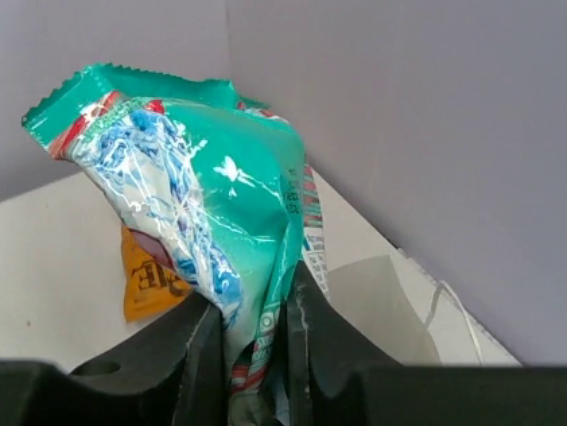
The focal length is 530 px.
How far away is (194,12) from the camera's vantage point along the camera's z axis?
0.885 meters

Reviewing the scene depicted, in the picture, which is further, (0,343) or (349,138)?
(349,138)

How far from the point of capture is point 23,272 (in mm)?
751

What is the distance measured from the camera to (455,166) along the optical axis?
0.630 metres

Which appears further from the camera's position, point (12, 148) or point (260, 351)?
point (12, 148)

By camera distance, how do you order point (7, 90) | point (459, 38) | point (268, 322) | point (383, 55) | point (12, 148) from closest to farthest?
point (268, 322) < point (459, 38) < point (383, 55) < point (7, 90) < point (12, 148)

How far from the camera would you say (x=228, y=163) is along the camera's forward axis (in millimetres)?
117

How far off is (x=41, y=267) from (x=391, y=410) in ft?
2.657

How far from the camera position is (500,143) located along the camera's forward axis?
0.559 metres

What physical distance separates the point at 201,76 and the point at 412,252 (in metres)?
0.502

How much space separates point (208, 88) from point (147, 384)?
94 millimetres

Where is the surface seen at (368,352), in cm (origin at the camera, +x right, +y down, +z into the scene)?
(1.4, 2.2, 8.4)

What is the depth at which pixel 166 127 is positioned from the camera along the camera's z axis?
11.5 centimetres

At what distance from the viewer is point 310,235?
0.135 m

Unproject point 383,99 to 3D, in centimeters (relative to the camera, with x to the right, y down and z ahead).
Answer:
(13.0, -14.9, 68.9)

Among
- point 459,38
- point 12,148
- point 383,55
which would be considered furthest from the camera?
point 12,148

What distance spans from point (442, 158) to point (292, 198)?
0.555 metres

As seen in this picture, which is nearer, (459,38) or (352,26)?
(459,38)

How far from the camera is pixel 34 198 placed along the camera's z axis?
33.67 inches

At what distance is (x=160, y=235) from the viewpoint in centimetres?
11.1

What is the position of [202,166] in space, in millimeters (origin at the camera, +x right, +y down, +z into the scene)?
(-18, -10, 115)

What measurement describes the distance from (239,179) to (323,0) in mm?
651

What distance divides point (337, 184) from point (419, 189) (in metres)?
0.195
